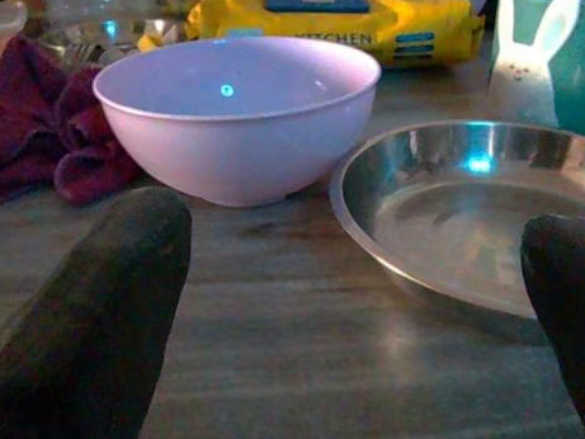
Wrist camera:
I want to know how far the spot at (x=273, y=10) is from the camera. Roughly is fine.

41 centimetres.

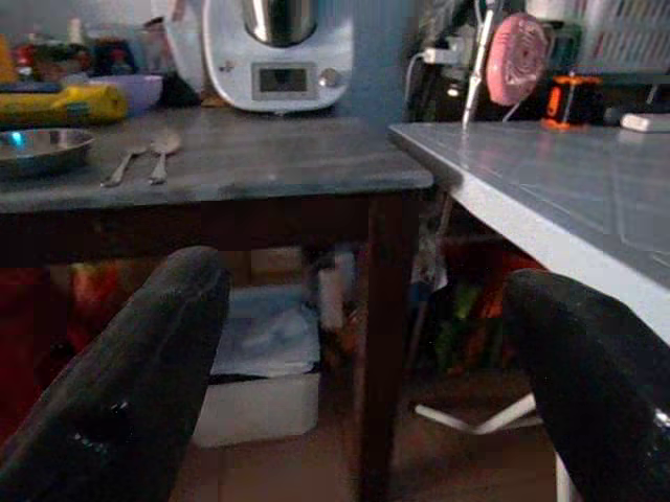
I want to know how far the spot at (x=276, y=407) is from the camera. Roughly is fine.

95 centimetres.

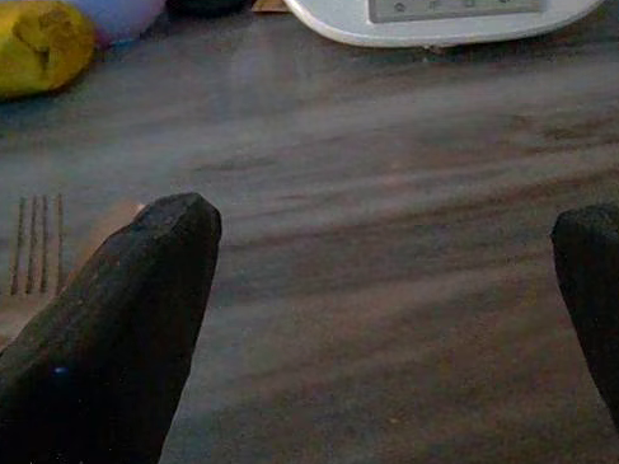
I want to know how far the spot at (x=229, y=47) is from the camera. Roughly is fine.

40 centimetres.

